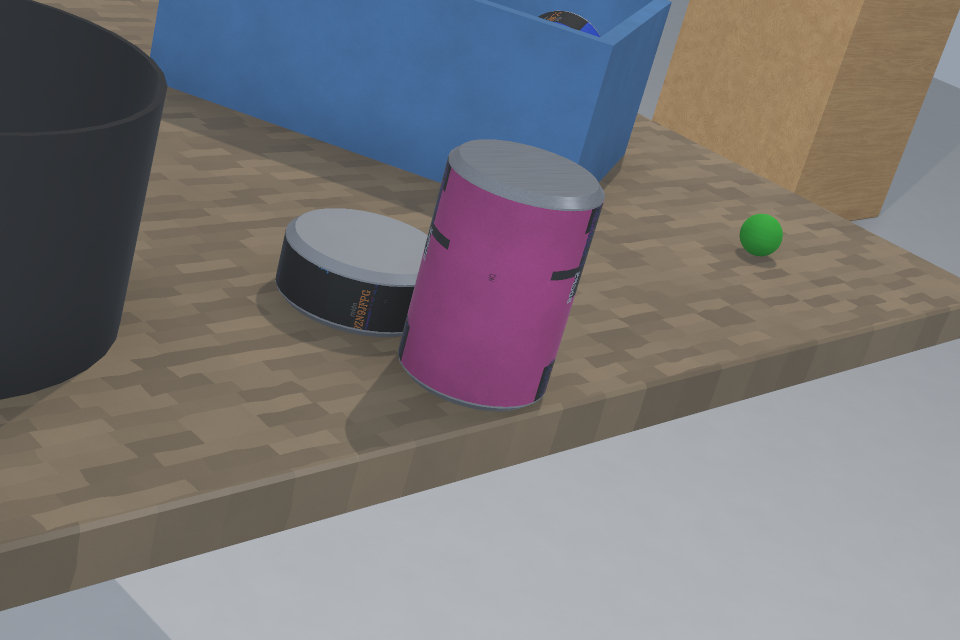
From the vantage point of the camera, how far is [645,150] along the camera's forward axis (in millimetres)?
1144

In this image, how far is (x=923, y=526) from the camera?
2.28m

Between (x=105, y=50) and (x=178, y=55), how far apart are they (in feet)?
1.01

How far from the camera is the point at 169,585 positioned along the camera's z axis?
168.2 cm

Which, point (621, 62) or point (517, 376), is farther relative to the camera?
point (621, 62)

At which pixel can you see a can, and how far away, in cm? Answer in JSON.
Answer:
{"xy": [499, 274], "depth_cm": 65.2}

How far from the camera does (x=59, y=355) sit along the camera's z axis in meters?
0.60

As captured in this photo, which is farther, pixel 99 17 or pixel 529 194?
pixel 99 17

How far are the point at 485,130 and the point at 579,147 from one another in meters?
0.06

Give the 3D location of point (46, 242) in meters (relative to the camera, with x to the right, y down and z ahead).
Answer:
(-0.167, -0.030, 0.567)

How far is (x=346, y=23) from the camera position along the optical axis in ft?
3.08

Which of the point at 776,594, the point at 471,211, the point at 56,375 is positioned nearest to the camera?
the point at 56,375

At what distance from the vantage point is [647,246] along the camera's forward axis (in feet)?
3.10

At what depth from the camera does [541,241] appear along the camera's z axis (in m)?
0.65

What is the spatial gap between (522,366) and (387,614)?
111.6 centimetres

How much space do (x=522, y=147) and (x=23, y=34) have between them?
0.792ft

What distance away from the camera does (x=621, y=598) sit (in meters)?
1.89

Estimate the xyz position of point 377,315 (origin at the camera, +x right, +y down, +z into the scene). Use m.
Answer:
(-0.050, -0.002, 0.717)
